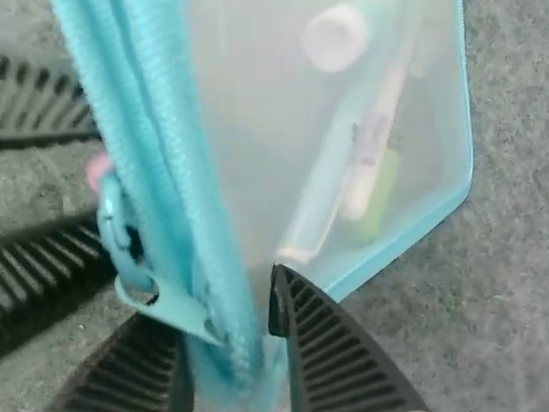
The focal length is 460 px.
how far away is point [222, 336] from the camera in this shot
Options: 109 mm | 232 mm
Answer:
109 mm
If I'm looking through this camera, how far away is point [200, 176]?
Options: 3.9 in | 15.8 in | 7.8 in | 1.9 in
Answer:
3.9 in
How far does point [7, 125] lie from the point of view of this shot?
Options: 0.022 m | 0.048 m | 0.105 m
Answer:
0.105 m
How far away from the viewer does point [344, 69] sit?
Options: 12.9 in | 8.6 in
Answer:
8.6 in
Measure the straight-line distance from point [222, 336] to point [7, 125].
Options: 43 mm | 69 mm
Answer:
69 mm
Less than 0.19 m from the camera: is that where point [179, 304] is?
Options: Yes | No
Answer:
Yes
